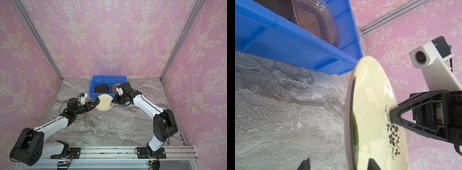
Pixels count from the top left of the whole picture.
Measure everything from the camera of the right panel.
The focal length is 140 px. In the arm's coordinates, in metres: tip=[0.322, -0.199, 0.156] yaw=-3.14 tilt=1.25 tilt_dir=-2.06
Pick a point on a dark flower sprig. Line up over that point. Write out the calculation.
Dark flower sprig: pixel (393, 135)
Spot straight below the gripper: (338, 165)
Error right in the picture ≈ 0.130 m
Error up in the picture ≈ 0.042 m
Picture right, in the arm's axes = (cos(yaw), sin(yaw)) = (cos(-3.14), sin(-3.14)) = (-1.000, -0.002)
Picture up, in the arm's axes = (-sin(yaw), cos(yaw)) = (0.002, -1.000)
Move = error right * picture right + error up * picture up = 0.130 * (-1.000, -0.002) + 0.042 * (0.002, -1.000) = (-0.130, -0.042) m
Goal = tip + move = (0.322, -0.199) + (-0.130, -0.042) = (0.192, -0.241) m
Distance to move = sqrt((-0.130)^2 + (-0.042)^2) = 0.137 m
Lined up before the move (within 0.02 m)? 0.137 >= 0.02, so no
